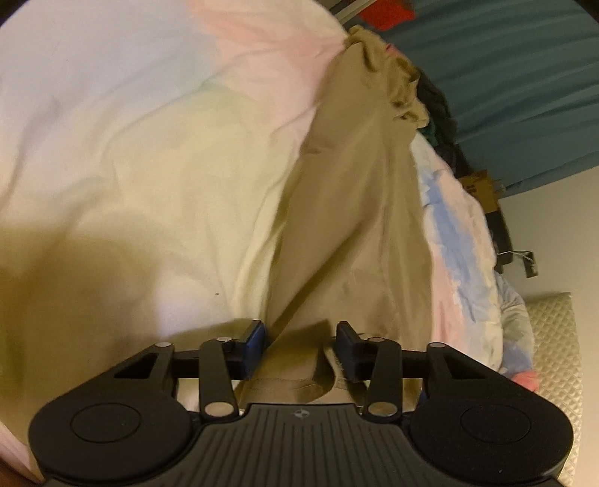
Q1. Is the khaki trousers @ (348, 210) set back farther from the camera than the pastel bedsheet @ (130, 131)? Answer yes or no.
A1. yes

Q2. Estimate the camera's range to the spot at (367, 357).
A2. 10.5cm

Q3. What distance is the spot at (287, 296) from the camera at?
A3. 15.7cm

Q4. Could you work out the distance between the spot at (281, 304) and the pastel bedsheet @ (130, 131)?
A4. 12.6cm

Q5. The spot at (156, 202) or the spot at (281, 304), which one's closer?
A5. the spot at (156, 202)

Q6. Depth to the spot at (321, 38), please.
A6. 34.3cm

Q7. Is the spot at (505, 117) farther from the camera than the spot at (197, 323), or is it the other way around?
A7. the spot at (505, 117)

